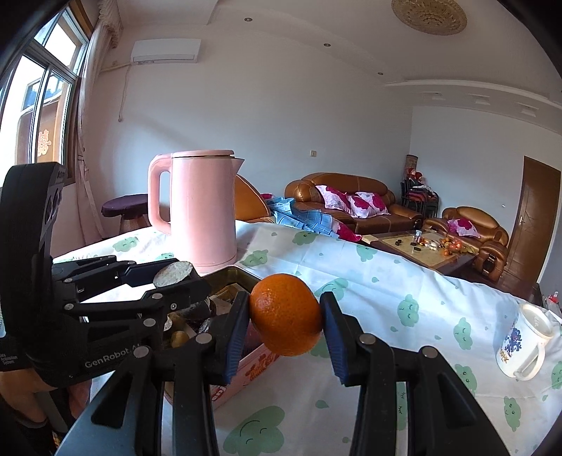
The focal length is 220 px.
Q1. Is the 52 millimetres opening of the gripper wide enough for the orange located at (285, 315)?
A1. Yes

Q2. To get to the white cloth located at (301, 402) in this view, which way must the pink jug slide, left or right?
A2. Right

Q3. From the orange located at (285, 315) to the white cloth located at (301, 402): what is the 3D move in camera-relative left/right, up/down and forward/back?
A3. Right 17 millimetres, down 128 millimetres and forward 75 millimetres

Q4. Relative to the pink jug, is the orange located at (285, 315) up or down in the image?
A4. Down

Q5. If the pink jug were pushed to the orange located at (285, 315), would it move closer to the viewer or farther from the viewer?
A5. Closer

